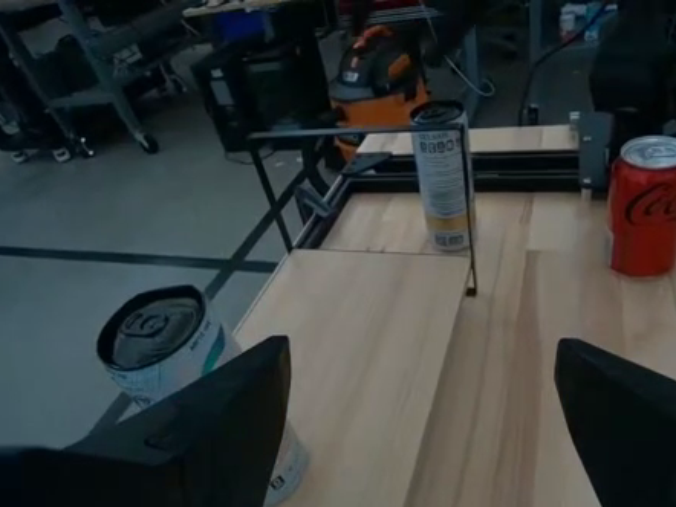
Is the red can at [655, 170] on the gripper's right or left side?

right

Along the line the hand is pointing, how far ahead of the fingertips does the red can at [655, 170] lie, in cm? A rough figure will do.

31 cm

